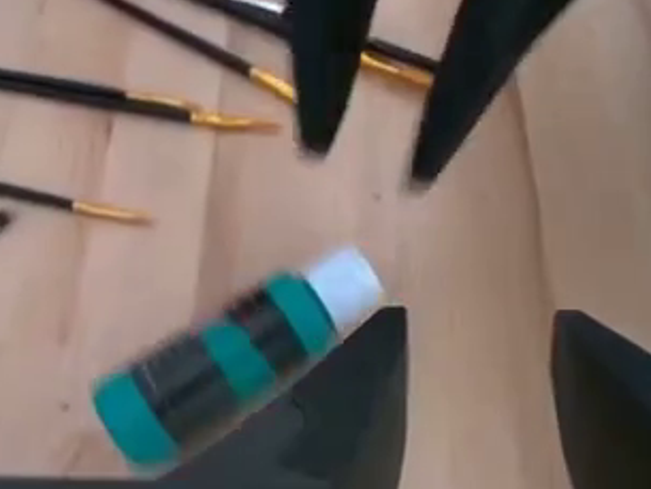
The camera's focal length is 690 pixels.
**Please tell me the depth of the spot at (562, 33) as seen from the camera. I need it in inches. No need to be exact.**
It's about 13in away.

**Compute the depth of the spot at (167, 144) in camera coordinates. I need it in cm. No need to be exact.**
Close to 32cm.

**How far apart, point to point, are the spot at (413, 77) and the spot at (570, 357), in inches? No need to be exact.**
Best guess: 10in.

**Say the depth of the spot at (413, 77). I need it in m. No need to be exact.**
Roughly 0.32m from the viewpoint.

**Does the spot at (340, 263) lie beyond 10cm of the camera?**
yes

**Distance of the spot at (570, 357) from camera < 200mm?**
yes

